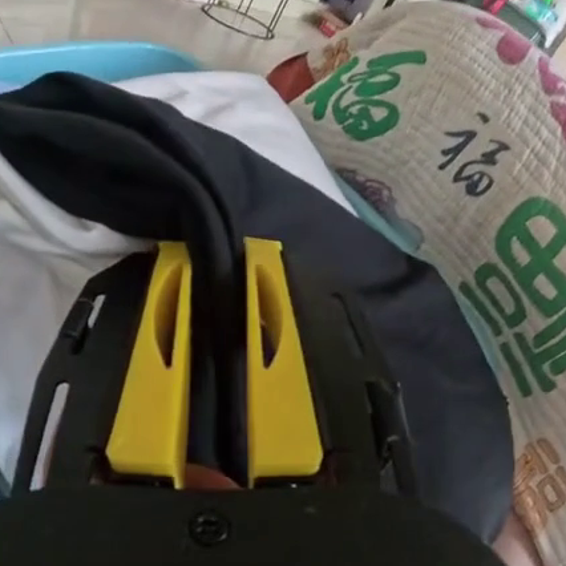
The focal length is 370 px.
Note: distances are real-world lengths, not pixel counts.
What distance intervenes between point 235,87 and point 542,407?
48.8cm

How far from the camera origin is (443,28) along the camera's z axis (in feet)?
1.073

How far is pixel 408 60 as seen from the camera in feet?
1.148

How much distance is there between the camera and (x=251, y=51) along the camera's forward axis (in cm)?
159.2

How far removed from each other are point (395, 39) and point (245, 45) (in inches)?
61.51

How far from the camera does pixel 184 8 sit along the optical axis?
155.4 cm

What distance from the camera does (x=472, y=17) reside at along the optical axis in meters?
0.322

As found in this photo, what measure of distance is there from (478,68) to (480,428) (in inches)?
13.23

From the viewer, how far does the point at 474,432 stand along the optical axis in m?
0.266

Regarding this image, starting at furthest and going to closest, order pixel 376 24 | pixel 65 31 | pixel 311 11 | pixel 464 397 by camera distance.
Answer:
1. pixel 311 11
2. pixel 65 31
3. pixel 376 24
4. pixel 464 397

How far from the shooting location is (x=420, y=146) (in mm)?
384

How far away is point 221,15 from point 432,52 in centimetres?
192.0

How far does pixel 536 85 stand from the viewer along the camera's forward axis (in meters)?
0.306

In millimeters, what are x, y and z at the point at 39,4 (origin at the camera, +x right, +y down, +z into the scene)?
(-978, -1134, 1031)

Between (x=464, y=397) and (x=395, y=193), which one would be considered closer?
(x=464, y=397)

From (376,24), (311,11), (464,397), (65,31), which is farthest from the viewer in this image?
(311,11)

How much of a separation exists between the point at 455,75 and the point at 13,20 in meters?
1.507

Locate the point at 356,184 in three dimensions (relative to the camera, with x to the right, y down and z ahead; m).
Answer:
(0.099, -0.127, 0.476)

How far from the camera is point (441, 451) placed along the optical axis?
24.2cm

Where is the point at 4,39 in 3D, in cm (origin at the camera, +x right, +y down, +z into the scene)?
(-92.3, -80.9, 84.4)

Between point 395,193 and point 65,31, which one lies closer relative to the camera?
point 395,193

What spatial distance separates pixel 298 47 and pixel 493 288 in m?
2.091

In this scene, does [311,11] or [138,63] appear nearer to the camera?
[138,63]
